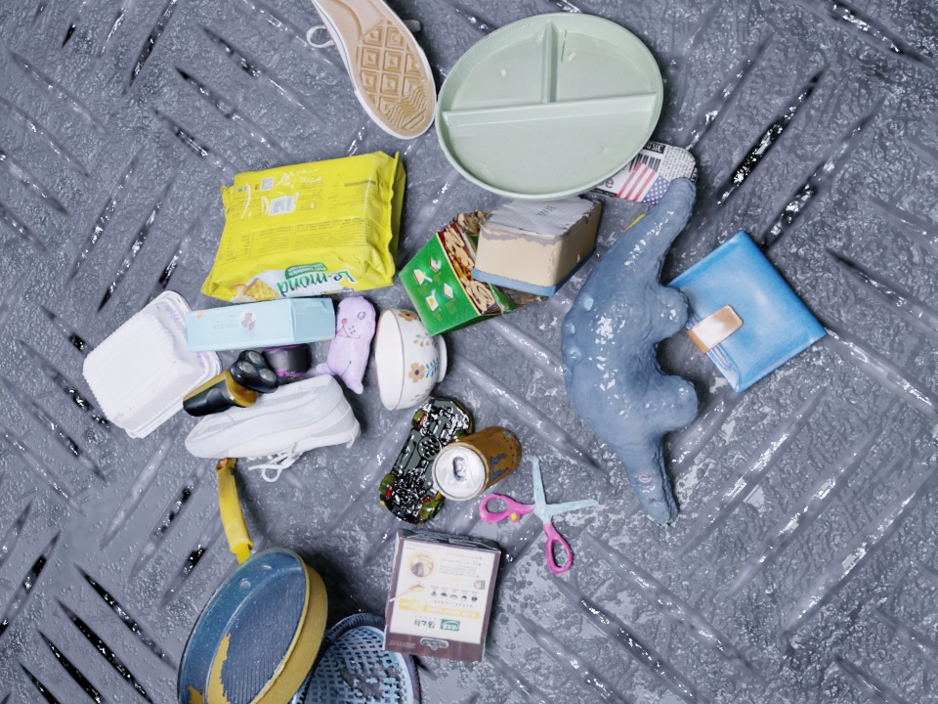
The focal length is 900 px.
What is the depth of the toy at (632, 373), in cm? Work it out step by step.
Endpoints: (667, 188), (674, 519)
True size ≈ 33.3 cm
Size in pixels = sqrt((674 - 667)^2 + (519 - 188)^2) = 331 px
Depth = focal length * true size / size in pixels = 900 * 33.3 / 331 = 90.5 cm
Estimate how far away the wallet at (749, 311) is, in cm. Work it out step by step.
Endpoints: (702, 258), (780, 366)
True size ≈ 13.3 cm
Size in pixels = sqrt((780 - 702)^2 + (366 - 258)^2) = 133 px
Depth = focal length * true size / size in pixels = 900 * 13.3 / 133 = 90.0 cm
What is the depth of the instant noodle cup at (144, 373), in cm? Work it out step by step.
Endpoints: (90, 390), (190, 308)
True size ≈ 16.5 cm
Size in pixels = sqrt((190 - 90)^2 + (390 - 308)^2) = 129 px
Depth = focal length * true size / size in pixels = 900 * 16.5 / 129 = 115.1 cm
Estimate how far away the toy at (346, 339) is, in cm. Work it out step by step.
Endpoints: (367, 300), (340, 378)
True size ≈ 9.7 cm
Size in pixels = sqrt((367 - 340)^2 + (378 - 300)^2) = 83 px
Depth = focal length * true size / size in pixels = 900 * 9.7 / 83 = 105.2 cm
